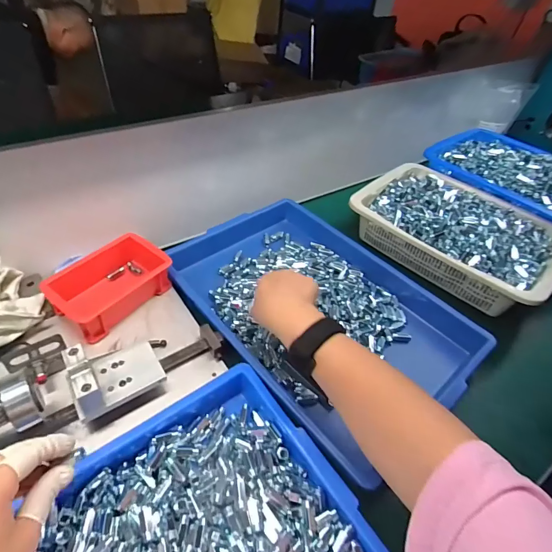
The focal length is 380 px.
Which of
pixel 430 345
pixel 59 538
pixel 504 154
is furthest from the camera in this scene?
pixel 504 154

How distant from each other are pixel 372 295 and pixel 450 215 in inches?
8.05

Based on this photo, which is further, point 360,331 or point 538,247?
point 538,247

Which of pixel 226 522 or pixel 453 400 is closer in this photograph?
pixel 226 522

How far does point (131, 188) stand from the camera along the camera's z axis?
679 mm

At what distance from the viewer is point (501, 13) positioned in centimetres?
124.3

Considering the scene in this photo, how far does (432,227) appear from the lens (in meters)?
0.64

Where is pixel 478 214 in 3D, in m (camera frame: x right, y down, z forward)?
(0.353, -0.110, 0.663)

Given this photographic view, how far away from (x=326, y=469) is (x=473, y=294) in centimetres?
37.4

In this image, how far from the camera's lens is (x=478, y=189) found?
73.3cm

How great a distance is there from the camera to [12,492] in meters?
0.26

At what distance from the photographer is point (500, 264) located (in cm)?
59.8

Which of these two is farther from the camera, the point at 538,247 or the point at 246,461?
the point at 538,247

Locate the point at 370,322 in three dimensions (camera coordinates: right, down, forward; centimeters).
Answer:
(13.7, 6.7, 56.0)

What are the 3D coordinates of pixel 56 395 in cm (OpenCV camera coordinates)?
(-26.5, 14.2, 45.3)

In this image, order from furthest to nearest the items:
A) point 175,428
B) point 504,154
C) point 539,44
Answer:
point 539,44 → point 504,154 → point 175,428

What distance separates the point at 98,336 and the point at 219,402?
7.06 inches

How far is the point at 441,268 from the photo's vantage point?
61.9 centimetres

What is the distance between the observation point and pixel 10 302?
1.645 ft

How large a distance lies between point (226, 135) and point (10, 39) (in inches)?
33.94

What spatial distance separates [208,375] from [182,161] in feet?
1.34

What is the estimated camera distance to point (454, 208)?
0.66m

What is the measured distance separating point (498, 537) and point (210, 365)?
323mm
